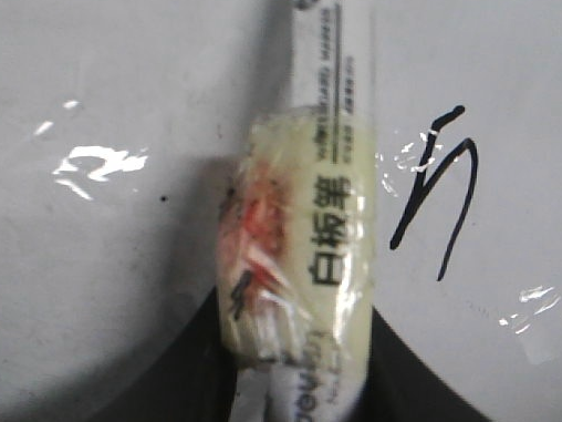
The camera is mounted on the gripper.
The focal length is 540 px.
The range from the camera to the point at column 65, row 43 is nine centimetres.
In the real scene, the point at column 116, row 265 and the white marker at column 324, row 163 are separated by five centimetres, point to point.
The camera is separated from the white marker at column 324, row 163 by eight centimetres.
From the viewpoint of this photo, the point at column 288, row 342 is eight centimetres away.
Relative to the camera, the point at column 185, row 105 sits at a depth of ten centimetres.
